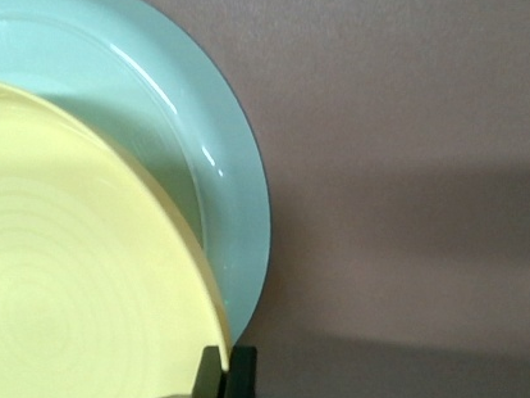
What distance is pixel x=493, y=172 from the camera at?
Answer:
15.6cm
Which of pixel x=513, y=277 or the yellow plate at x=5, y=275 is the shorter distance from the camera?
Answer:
pixel x=513, y=277
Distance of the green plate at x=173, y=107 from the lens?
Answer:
17.4cm
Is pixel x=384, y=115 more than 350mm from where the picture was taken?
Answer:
no
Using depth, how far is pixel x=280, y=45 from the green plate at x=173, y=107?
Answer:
4.2cm
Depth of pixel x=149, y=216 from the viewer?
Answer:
16.2cm
